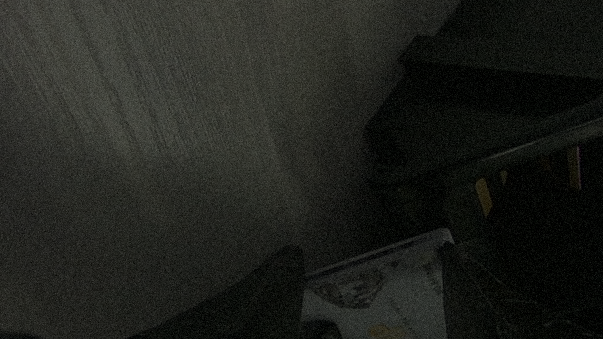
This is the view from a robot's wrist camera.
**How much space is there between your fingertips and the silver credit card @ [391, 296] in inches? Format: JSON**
{"value_in": 0.9}

